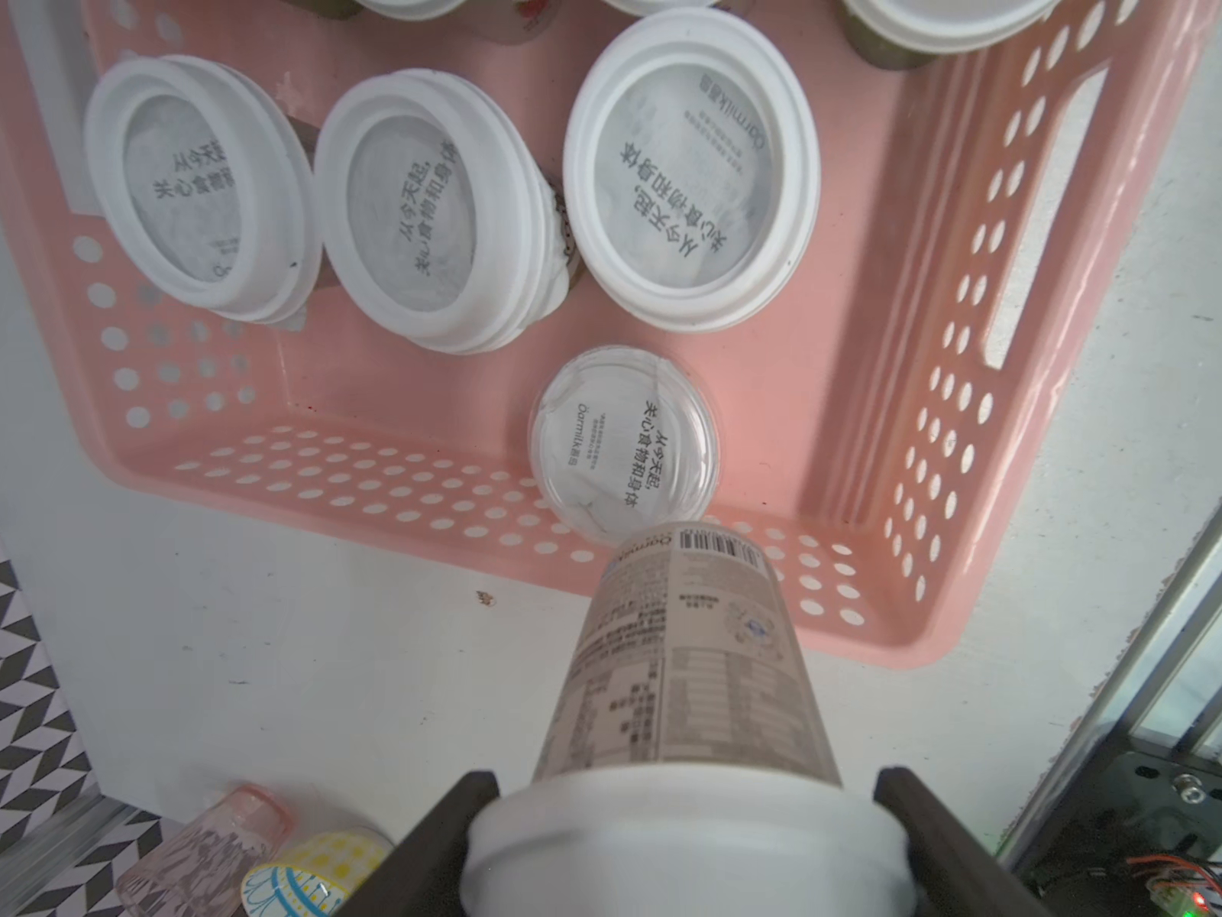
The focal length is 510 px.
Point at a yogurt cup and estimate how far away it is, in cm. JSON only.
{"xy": [692, 160], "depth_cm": 14.3}
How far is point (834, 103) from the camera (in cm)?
18.7
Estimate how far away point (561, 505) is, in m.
0.20
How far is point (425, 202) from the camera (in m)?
0.16
